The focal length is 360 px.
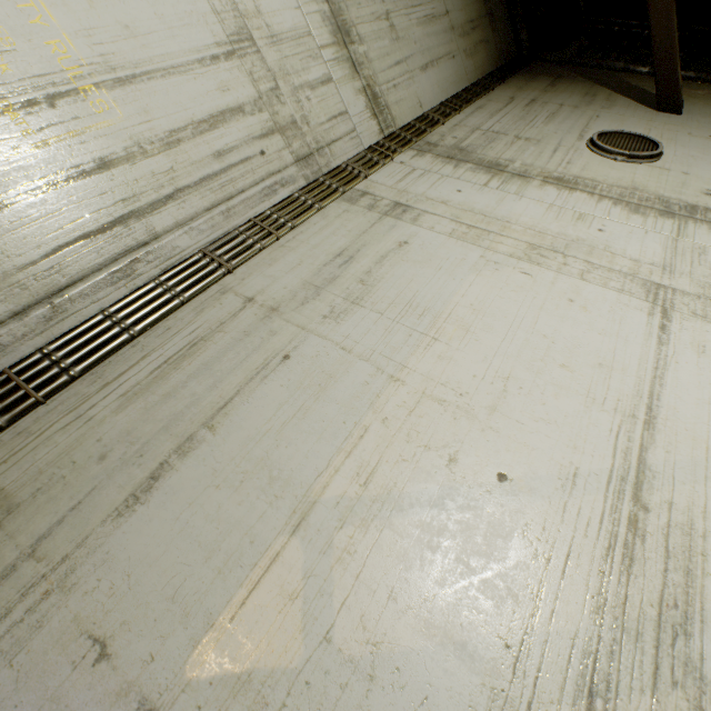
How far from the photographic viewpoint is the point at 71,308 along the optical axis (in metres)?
2.33

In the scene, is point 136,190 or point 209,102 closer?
point 136,190

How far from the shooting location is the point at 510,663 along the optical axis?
51.8 inches

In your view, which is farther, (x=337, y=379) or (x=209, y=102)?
(x=209, y=102)

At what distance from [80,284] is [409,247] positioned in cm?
243

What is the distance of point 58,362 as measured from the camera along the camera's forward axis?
212 cm

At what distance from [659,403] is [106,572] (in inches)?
115

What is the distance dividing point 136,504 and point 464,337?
207cm

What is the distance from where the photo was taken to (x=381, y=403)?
203 centimetres

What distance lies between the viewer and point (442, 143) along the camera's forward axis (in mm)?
4512

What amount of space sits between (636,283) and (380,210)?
2210mm

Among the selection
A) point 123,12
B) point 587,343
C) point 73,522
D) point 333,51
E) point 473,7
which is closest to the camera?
point 73,522

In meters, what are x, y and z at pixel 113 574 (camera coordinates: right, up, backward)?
(-1.01, -0.92, -1.49)

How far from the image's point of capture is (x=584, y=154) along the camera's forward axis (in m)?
4.30

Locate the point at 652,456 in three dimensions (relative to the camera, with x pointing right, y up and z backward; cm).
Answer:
(154, -52, -184)

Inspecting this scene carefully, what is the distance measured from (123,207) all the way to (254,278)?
1.01 m

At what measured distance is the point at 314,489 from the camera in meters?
1.72

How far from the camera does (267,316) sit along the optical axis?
2.49m

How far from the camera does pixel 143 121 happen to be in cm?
264

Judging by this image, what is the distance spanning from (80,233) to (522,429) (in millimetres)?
3029

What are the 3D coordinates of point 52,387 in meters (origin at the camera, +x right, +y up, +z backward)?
(-1.74, -0.18, -2.04)

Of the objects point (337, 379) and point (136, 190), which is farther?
point (136, 190)

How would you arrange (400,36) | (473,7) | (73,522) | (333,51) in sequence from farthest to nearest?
1. (473,7)
2. (400,36)
3. (333,51)
4. (73,522)
